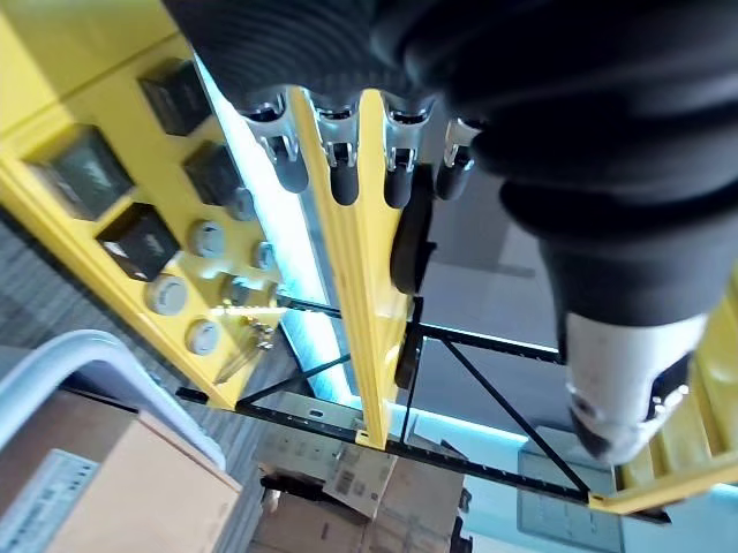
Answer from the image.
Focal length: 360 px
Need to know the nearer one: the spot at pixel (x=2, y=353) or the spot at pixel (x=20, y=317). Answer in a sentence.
The spot at pixel (x=2, y=353) is nearer.
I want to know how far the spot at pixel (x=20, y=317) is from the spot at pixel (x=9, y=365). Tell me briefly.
Estimated: 458 mm.
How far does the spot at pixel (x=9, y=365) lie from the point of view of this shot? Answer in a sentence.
The camera is 318 mm from the spot at pixel (x=9, y=365).
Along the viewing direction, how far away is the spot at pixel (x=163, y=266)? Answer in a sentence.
It's 663 mm away.
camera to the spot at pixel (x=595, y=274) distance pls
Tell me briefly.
Close to 65 mm.
